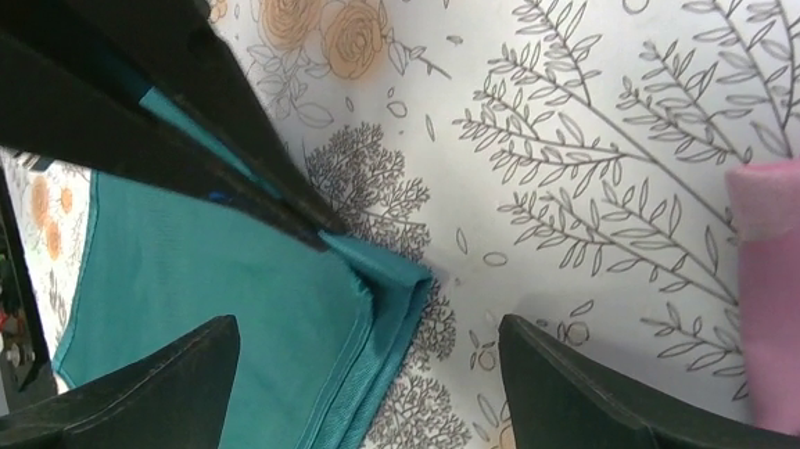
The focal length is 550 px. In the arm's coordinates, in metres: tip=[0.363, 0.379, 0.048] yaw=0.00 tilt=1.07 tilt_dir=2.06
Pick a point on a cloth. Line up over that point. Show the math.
Cloth: at (774, 196)
Spot straight below the gripper: (429, 320)
Error right in the picture ≈ 0.090 m
Error up in the picture ≈ 0.030 m
Picture right, in the arm's axes = (cos(yaw), sin(yaw)) = (cos(0.00), sin(0.00)) = (1.000, 0.000)
Picture up, in the arm's axes = (-sin(yaw), cos(yaw)) = (0.000, 1.000)
Move = error right × picture right + error up × picture up = 0.090 × (1.000, 0.000) + 0.030 × (0.000, 1.000) = (0.090, 0.030) m
New position = tip + move = (0.363, 0.379) + (0.090, 0.030) = (0.453, 0.409) m
Distance to move = √(0.090² + 0.030²) = 0.095 m
Lined up before the move (within 0.02 m)? 0.095 ≥ 0.02, so no
